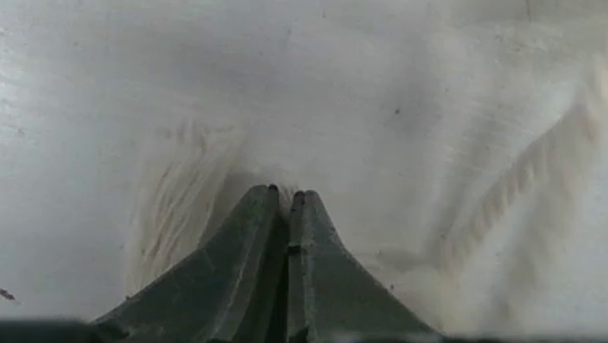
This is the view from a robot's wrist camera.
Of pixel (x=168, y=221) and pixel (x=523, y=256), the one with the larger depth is pixel (x=523, y=256).
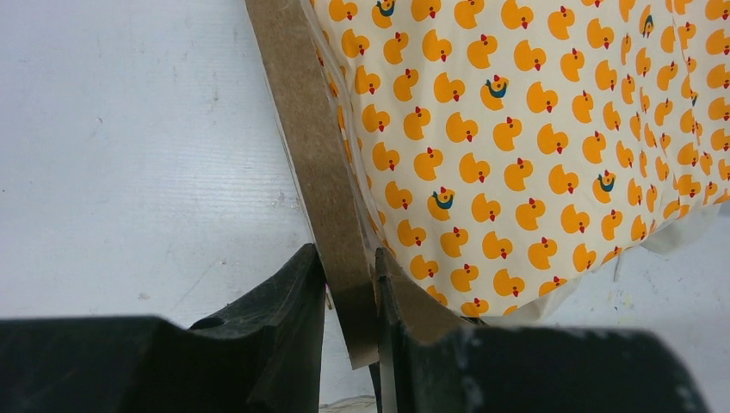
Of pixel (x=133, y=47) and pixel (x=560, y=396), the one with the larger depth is pixel (x=133, y=47).
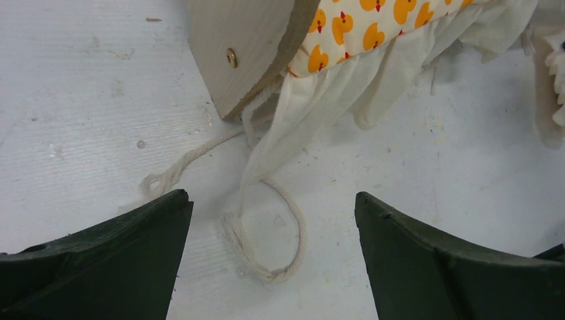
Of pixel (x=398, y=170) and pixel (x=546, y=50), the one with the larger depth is pixel (x=546, y=50).
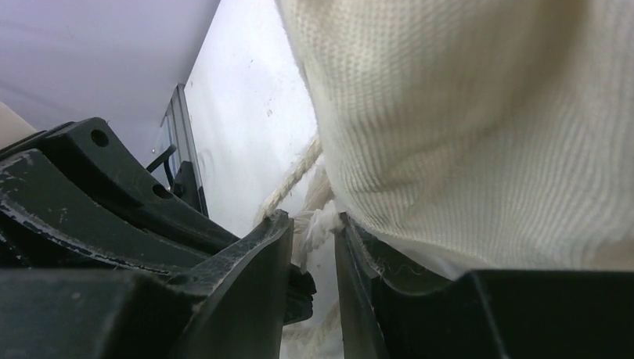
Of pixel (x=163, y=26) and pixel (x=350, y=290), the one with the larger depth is pixel (x=163, y=26).
